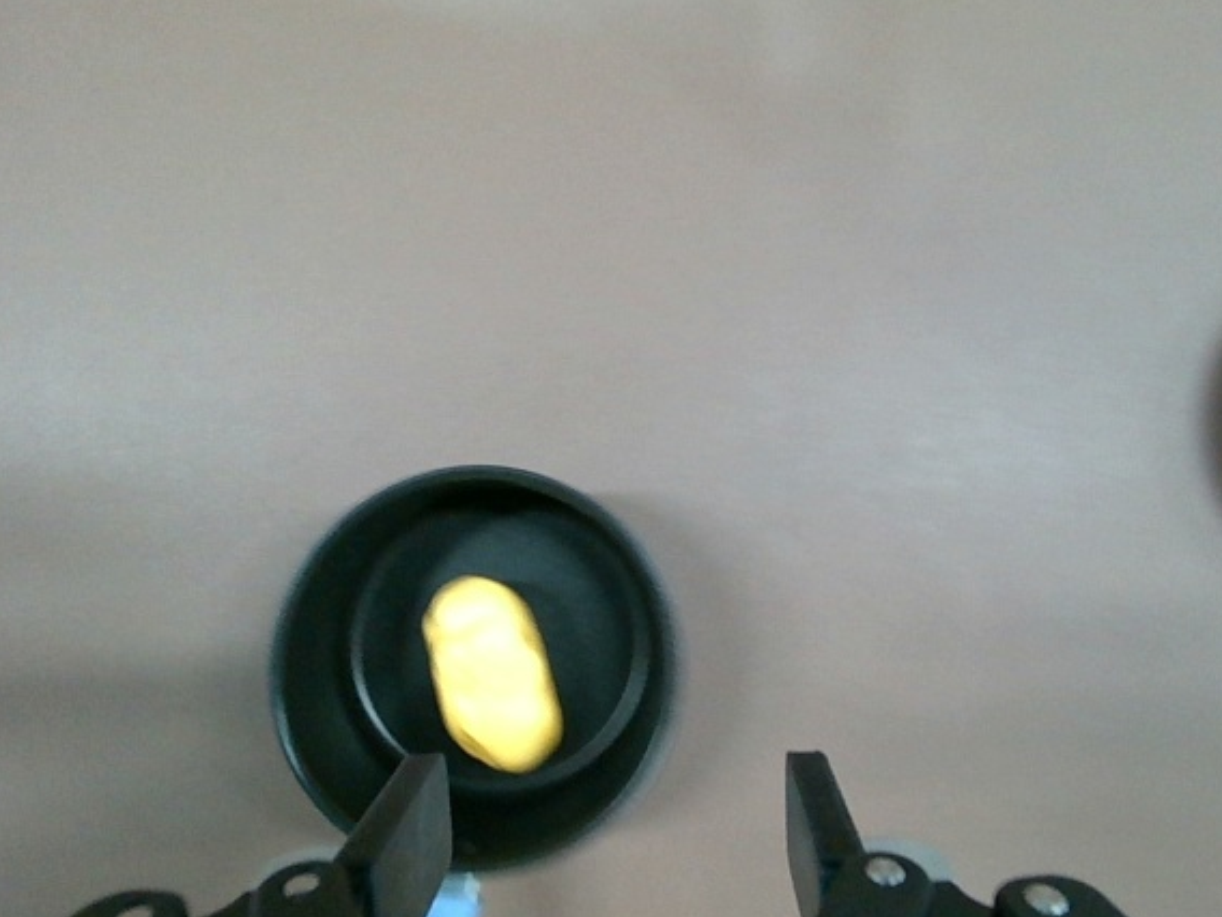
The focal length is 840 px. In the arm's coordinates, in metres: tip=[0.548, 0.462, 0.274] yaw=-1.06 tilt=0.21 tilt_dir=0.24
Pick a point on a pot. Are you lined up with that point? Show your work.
Pot: at (317, 704)
Where the gripper would land: (616, 641)
Gap right in the image ≈ -0.135 m
Gap up in the image ≈ -0.022 m
Image right, in the arm's axes = (cos(yaw), sin(yaw)) = (cos(-1.06), sin(-1.06)) = (0.489, -0.872)
Image up, in the arm's axes = (-sin(yaw), cos(yaw)) = (0.872, 0.489)
Move = gap right × image right + gap up × image up = -0.135 × (0.489, -0.872) + (-0.022) × (0.872, 0.489) = (-0.085, 0.107) m
New position = tip + move = (0.548, 0.462) + (-0.085, 0.107) = (0.463, 0.569) m
Length of the move = √((-0.085)² + 0.107²) = 0.137 m
Lined up (within 0.02 m)? 0.137 ≥ 0.02, so no
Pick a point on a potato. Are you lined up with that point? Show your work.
Potato: at (493, 672)
Where the gripper would land: (616, 641)
Gap right in the image ≈ -0.055 m
Gap up in the image ≈ -0.007 m
Image right, in the arm's axes = (cos(yaw), sin(yaw)) = (cos(-1.06), sin(-1.06)) = (0.489, -0.872)
Image up, in the arm's axes = (-sin(yaw), cos(yaw)) = (0.872, 0.489)
Move = gap right × image right + gap up × image up = -0.055 × (0.489, -0.872) + (-0.007) × (0.872, 0.489) = (-0.033, 0.045) m
New position = tip + move = (0.548, 0.462) + (-0.033, 0.045) = (0.515, 0.507) m
Length of the move = √((-0.033)² + 0.045²) = 0.056 m
Lined up (within 0.02 m)? 0.056 ≥ 0.02, so no
